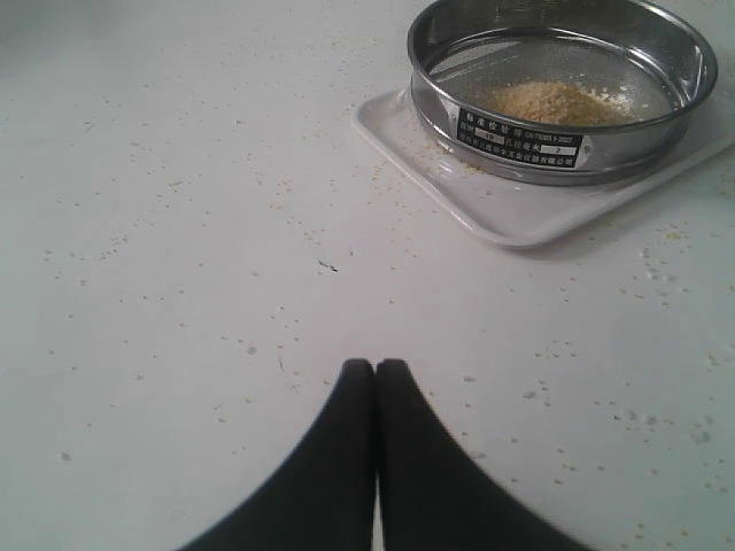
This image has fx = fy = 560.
Operator: If someone blew on the sieve from the side facing the middle of the photo, which way would it drift in the image, left or right?
Robot: right
Operator: If the photo were flipped horizontally, which side would the sieve be on, left or right?
Robot: left
Operator: Suppose a toy car drives from the white tray at (x=509, y=212) straight to the photo's right side. Does it have to cross the middle of the photo?
Robot: no
Operator: Which side should I shove the white tray at (x=509, y=212) from, right or left, so it slides out of the frame across the closer side edge?
Robot: left
